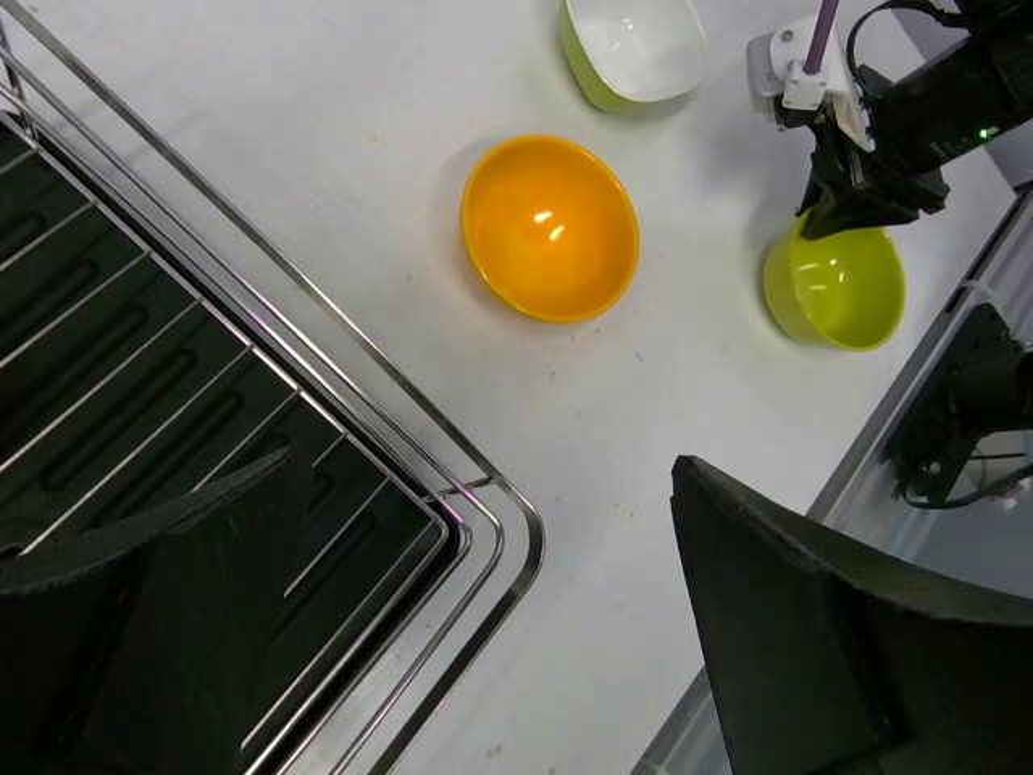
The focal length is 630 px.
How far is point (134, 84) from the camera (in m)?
0.34
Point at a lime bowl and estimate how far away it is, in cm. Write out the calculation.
Location: (835, 286)
Opposite edges: (763, 272), (906, 296)
Size in the image = √((906 − 763)² + (296 − 272)²) = 145 px
Real size ≈ 11.1 cm
Depth = focal length × real size ÷ size in the image = 630 × 11.1 ÷ 145 = 48.2 cm
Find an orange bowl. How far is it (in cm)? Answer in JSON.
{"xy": [549, 226], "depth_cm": 40.1}
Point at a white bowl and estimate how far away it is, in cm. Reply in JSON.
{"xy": [635, 46], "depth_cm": 47.1}
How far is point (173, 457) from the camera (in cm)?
30.1
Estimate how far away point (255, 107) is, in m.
0.36
